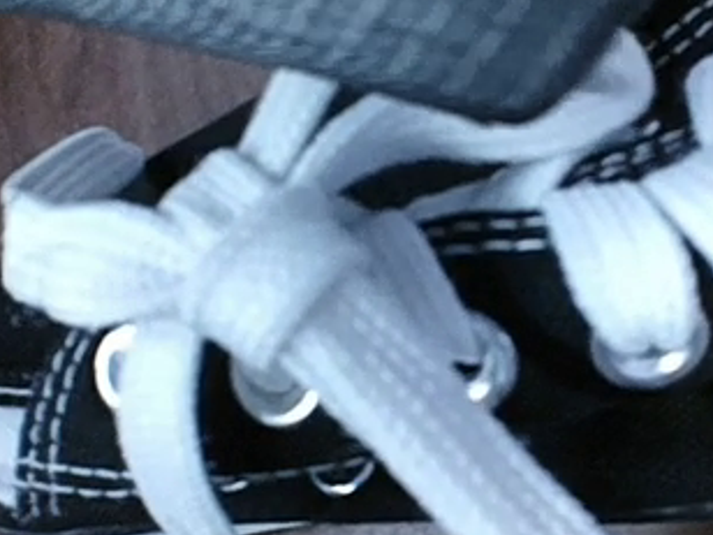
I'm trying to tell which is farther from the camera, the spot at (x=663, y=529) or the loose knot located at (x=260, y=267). The spot at (x=663, y=529)
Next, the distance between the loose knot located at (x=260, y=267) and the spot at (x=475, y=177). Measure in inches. 0.9 inches
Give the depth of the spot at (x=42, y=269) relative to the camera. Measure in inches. 2.9 inches
